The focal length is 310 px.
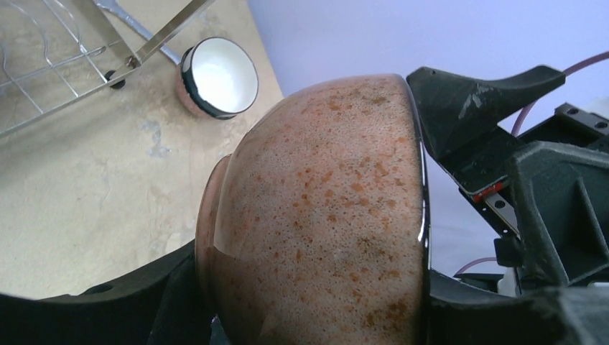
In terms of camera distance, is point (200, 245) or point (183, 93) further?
point (183, 93)

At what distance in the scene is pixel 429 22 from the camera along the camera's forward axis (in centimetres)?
56.0

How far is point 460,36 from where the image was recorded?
1.790ft

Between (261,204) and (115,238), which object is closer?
(261,204)

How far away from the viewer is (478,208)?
0.676 feet

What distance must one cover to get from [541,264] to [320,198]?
0.445 ft

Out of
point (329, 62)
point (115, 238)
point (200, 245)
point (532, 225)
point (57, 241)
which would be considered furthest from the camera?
point (329, 62)

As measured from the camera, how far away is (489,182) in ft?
0.661

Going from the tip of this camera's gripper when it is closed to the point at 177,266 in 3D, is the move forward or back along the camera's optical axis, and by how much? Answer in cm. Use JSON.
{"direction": "back", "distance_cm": 5.7}

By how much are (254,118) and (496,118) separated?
47.5 cm

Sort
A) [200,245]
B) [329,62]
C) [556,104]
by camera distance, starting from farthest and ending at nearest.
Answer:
[329,62] > [556,104] > [200,245]

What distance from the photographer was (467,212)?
64.8cm

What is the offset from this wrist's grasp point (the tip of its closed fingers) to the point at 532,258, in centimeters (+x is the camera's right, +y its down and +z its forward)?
(11.7, 1.6, 0.1)

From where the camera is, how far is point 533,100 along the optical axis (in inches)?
8.45

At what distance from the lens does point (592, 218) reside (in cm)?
13.7

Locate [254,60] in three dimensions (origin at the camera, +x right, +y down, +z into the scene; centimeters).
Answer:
(-11.6, -24.6, 65.5)

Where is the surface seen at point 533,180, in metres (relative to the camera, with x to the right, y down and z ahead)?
(0.088, 0.002, 0.120)

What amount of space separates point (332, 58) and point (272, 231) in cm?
64.9

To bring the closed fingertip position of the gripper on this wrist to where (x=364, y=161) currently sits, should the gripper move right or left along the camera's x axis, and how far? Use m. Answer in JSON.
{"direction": "right", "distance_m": 0.021}

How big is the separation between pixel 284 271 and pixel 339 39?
25.68 inches

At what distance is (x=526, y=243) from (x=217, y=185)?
0.476 feet

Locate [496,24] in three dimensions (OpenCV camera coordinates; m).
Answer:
(0.318, -0.255, 0.517)

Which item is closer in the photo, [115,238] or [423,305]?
[423,305]

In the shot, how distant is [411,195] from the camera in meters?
0.067

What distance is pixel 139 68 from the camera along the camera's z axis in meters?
0.438

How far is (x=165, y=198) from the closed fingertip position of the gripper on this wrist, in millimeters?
345

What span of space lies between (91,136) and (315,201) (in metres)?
0.402
